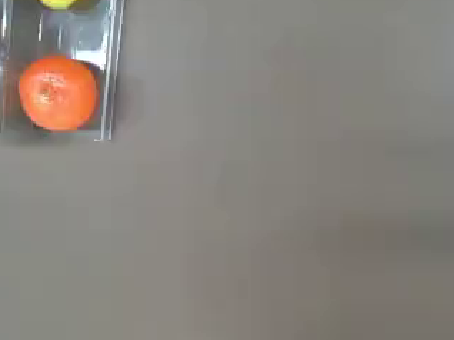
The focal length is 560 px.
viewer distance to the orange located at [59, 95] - 0.532 metres.
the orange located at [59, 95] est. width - 0.074 metres.
